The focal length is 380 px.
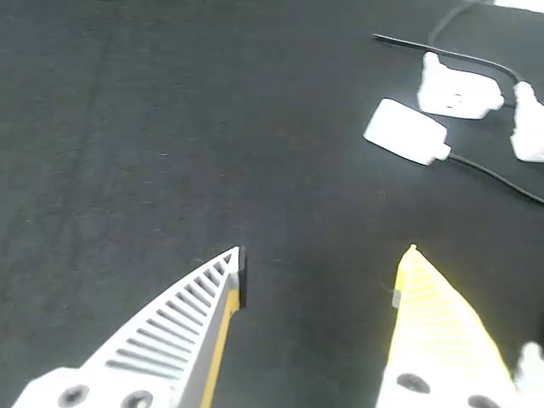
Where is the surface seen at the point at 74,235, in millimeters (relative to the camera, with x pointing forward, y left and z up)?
(256, 130, -21)

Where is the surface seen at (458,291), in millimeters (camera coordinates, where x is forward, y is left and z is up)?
(246, -120, -57)

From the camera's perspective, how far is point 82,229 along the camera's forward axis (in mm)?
258

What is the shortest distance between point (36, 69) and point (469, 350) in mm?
402

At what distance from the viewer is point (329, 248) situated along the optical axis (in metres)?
0.262

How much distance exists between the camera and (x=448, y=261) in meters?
0.259

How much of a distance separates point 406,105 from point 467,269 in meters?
0.162

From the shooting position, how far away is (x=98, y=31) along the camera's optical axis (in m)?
0.392

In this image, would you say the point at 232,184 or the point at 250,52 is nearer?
the point at 232,184

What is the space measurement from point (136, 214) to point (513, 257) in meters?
0.260

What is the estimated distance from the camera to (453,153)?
31.9cm

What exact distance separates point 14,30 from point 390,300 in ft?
1.423

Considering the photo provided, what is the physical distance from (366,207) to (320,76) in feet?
0.512

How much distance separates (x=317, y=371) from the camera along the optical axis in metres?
0.215

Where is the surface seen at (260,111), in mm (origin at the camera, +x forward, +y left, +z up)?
(339, 9, 81)

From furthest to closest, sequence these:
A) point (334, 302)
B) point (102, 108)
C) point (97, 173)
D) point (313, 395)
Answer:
point (102, 108) > point (97, 173) > point (334, 302) > point (313, 395)

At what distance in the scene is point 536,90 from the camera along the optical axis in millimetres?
370

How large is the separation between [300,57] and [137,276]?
0.876 feet

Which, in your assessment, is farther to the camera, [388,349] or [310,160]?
[310,160]

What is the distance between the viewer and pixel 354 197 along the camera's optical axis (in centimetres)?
28.8

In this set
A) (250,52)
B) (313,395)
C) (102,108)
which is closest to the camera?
(313,395)

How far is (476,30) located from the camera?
42.3 cm

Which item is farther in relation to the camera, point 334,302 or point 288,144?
point 288,144
